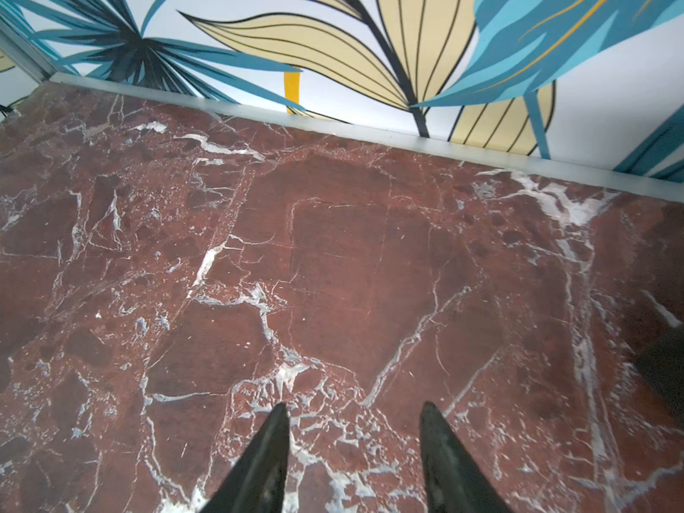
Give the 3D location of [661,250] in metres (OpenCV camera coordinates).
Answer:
(0.219, -0.004, 0.189)

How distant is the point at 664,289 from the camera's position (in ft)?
0.589

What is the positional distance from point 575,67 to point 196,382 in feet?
1.134

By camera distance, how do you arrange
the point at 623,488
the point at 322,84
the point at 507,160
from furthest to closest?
the point at 322,84 > the point at 507,160 > the point at 623,488

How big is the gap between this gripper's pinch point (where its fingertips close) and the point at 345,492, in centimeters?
11.4

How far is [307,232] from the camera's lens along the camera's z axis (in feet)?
0.834

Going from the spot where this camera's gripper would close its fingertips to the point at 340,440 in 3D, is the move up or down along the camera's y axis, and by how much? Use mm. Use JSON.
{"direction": "down", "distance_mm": 60}

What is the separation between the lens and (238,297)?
0.242 m

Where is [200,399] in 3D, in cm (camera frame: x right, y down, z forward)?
(-10.3, 9.7, 21.4)

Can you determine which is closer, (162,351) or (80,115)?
(162,351)

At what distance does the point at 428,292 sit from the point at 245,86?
1.023ft

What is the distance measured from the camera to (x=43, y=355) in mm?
258

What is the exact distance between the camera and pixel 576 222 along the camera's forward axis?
0.208m

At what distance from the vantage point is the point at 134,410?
0.728 feet

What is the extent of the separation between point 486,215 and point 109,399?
324 mm

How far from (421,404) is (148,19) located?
0.452m

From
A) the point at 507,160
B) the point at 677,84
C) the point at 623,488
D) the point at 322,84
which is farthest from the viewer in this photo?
the point at 322,84

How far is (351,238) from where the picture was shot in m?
0.242

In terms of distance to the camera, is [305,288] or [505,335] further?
[305,288]

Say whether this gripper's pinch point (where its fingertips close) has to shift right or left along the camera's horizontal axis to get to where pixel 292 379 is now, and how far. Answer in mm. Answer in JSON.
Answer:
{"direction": "left", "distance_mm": 39}

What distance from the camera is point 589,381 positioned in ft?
0.556

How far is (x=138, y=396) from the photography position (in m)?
0.226

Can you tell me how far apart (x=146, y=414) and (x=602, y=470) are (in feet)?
0.961

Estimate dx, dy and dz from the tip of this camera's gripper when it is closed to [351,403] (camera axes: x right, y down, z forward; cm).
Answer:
(0.3, 4.2, 9.7)

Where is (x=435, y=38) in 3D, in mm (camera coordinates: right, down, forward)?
(73, -158, 218)

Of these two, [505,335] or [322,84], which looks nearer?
[505,335]

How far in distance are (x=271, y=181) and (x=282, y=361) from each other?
0.527 ft
